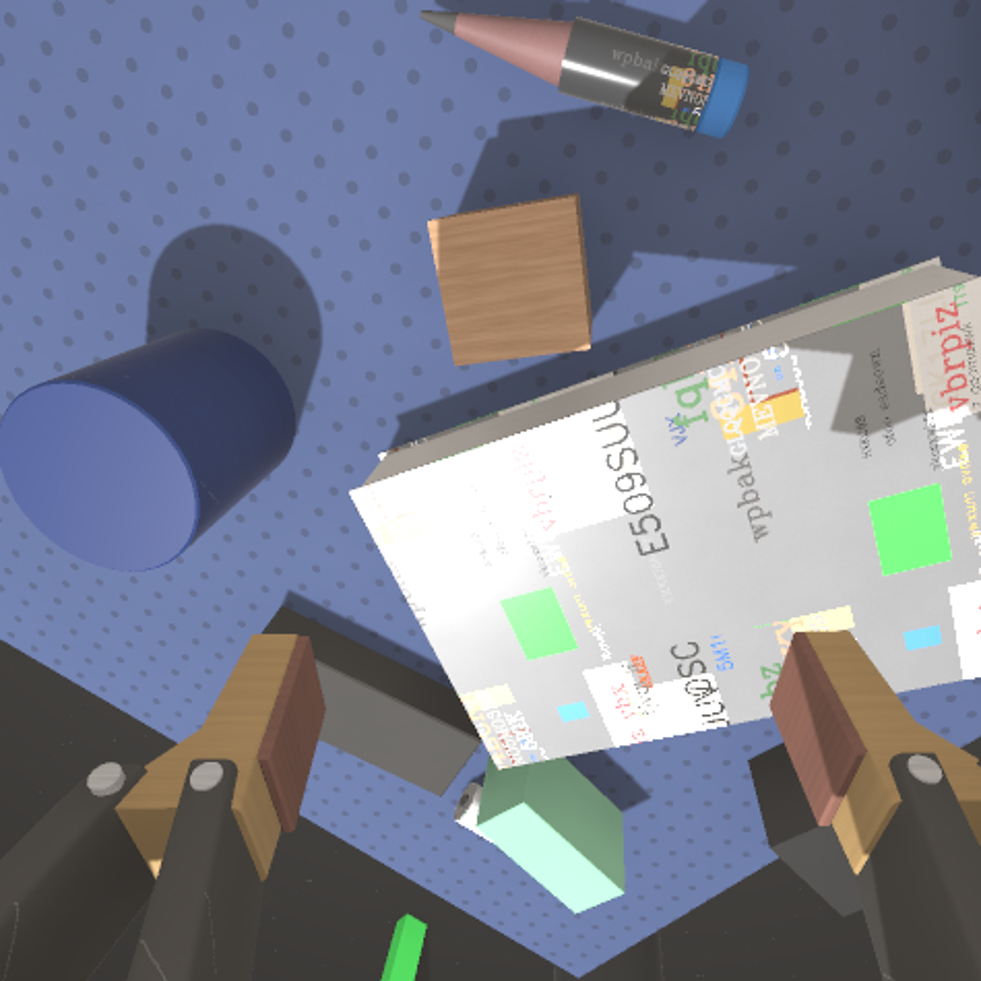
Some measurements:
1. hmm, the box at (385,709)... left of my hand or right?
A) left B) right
A
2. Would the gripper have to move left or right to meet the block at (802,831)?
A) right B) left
A
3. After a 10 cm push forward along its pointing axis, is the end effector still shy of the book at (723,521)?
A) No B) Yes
A
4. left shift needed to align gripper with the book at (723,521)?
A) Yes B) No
B
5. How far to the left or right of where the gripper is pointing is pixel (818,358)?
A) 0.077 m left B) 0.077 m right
B
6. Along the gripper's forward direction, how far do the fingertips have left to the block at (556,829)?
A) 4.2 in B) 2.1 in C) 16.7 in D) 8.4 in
B
